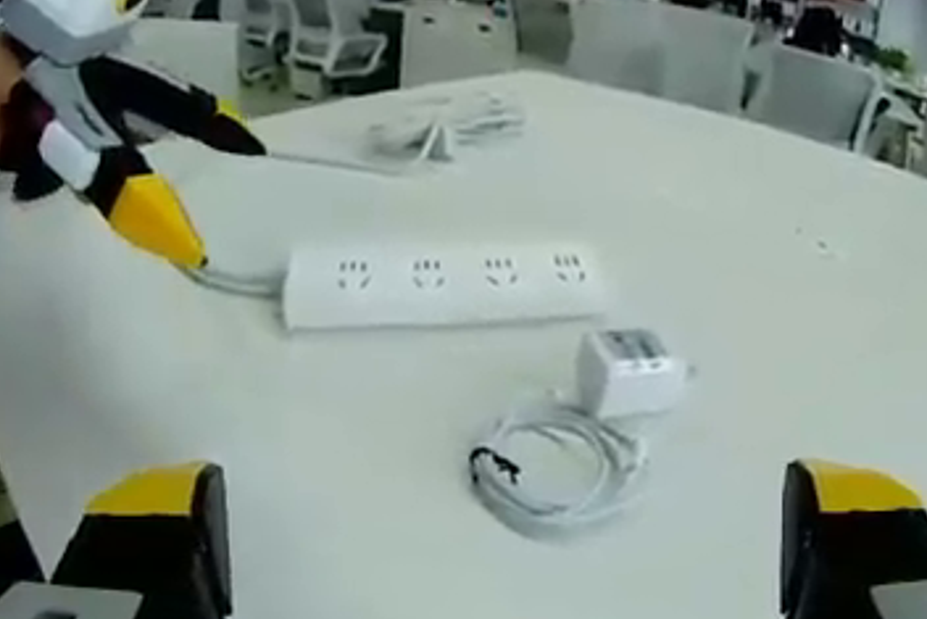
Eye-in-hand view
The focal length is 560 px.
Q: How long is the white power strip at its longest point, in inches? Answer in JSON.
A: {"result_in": 7.8}
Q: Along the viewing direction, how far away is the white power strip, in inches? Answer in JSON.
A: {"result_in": 13.2}
